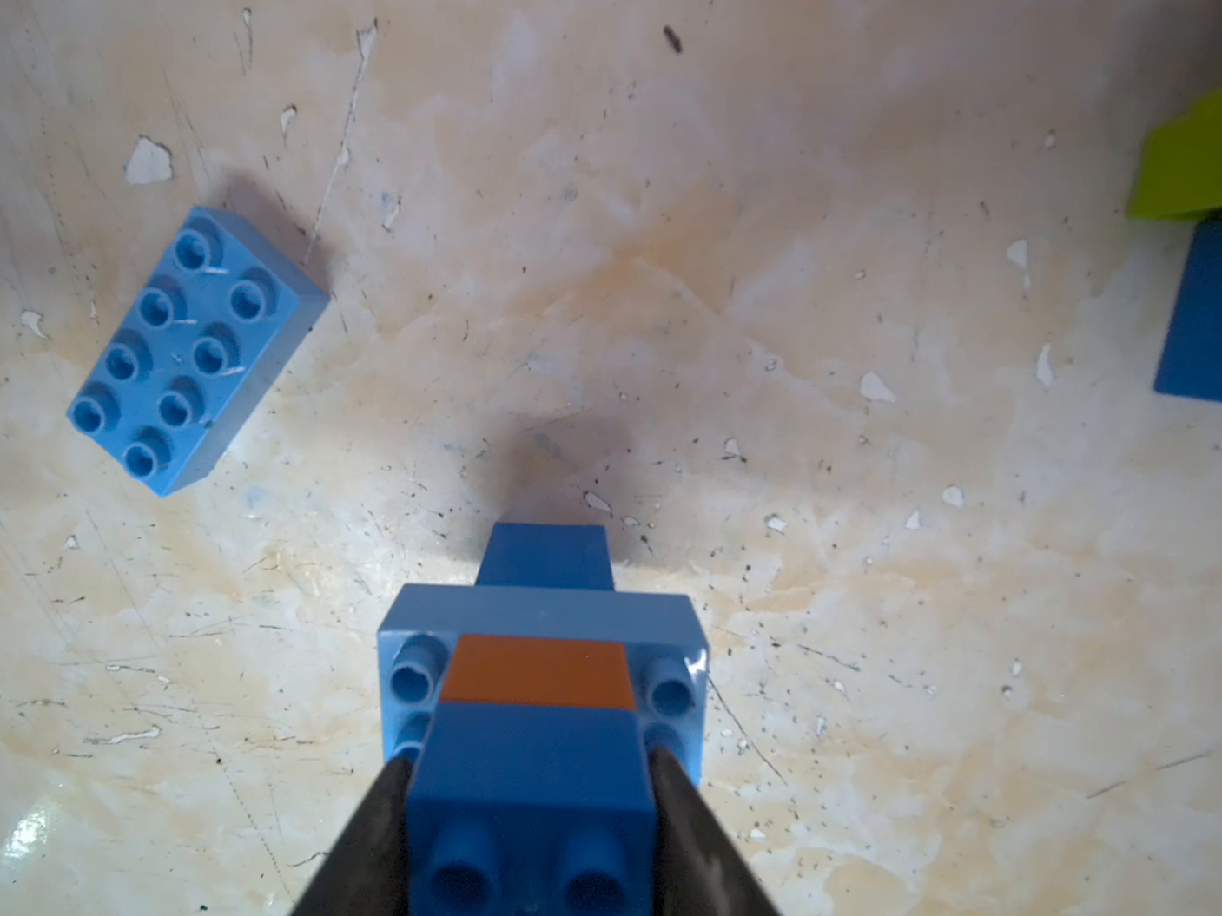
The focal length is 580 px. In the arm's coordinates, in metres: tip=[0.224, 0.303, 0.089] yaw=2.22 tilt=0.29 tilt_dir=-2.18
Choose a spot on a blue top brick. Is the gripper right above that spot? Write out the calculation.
Blue top brick: pixel (528, 817)
Going straight down, the gripper lands at: (530, 786)
Offset right in the image ≈ 0.001 m
Offset up in the image ≈ 0.012 m (measured parallel to the ground, though from here the point appears below the landing spot)
Image right, in the arm's axes = (cos(yaw), sin(yaw)) = (cos(2.22), sin(2.22)) = (-0.605, 0.797)
Image up, in the arm's axes = (-sin(yaw), cos(yaw)) = (-0.797, -0.605)
Move = offset right · image right + offset up · image up = 0.001 · (-0.605, 0.797) + 0.012 · (-0.797, -0.605) = (-0.010, -0.006) m
New position = tip + move = (0.224, 0.303) + (-0.010, -0.006) = (0.214, 0.297) m
Distance to move = √((-0.010)² + (-0.006)²) = 0.012 m
Lined up (within 0.02 m)? 0.012 < 0.02, so yes
